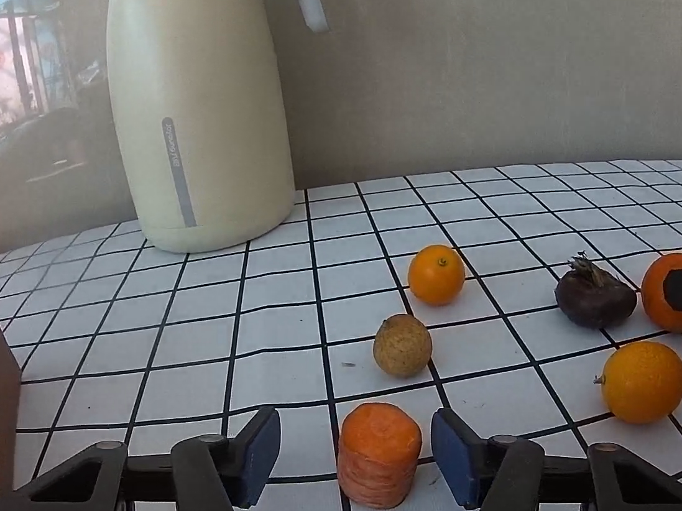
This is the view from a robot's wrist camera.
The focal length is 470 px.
Between the brown fruit at (403, 344) and the small orange at (437, 273), the one closer to the camera is the brown fruit.
Measured across, the small orange at (437, 273) comes to 1.2 in.
From the image, the width of the brown fruit at (403, 344) is estimated at 1.0 in.
